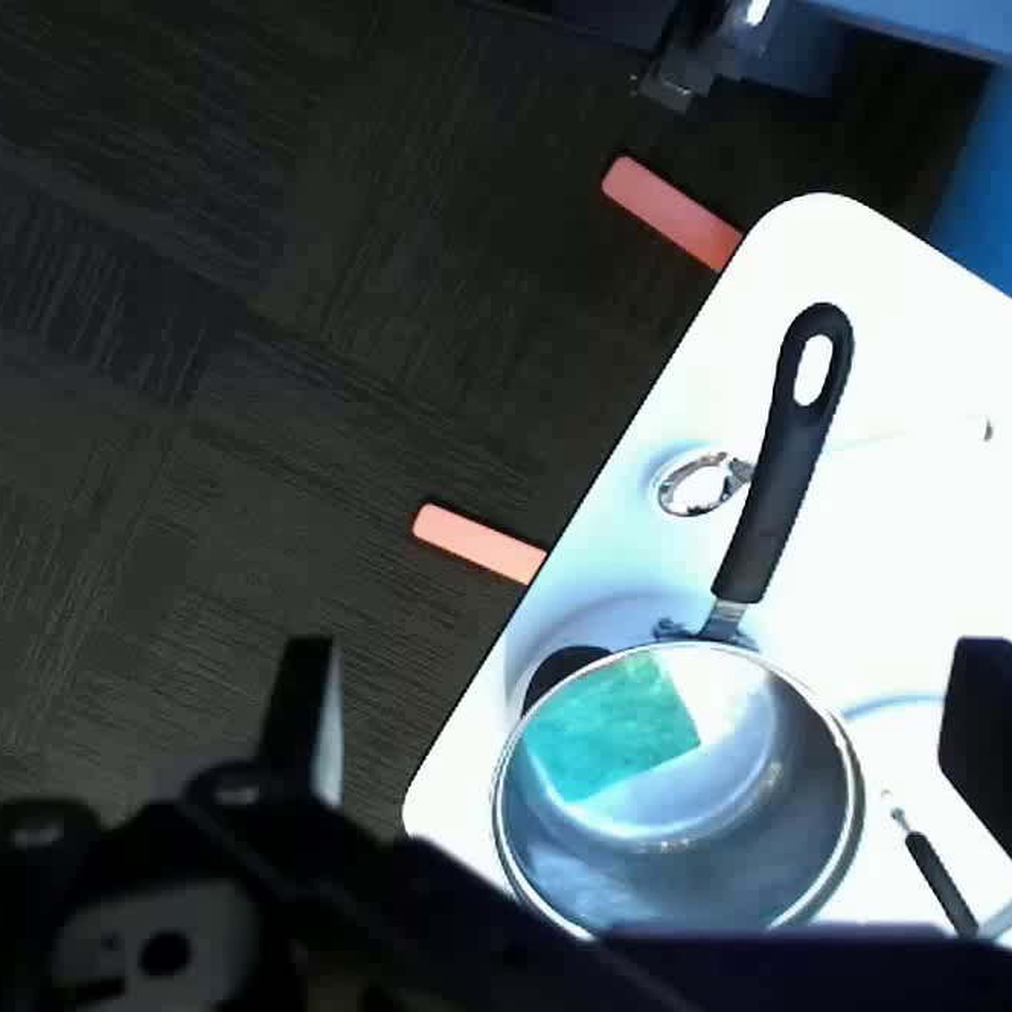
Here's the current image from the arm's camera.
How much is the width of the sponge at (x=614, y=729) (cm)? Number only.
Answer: 8.7
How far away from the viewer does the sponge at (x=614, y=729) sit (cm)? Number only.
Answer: 60.9
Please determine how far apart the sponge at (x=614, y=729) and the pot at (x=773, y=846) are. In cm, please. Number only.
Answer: 10.0
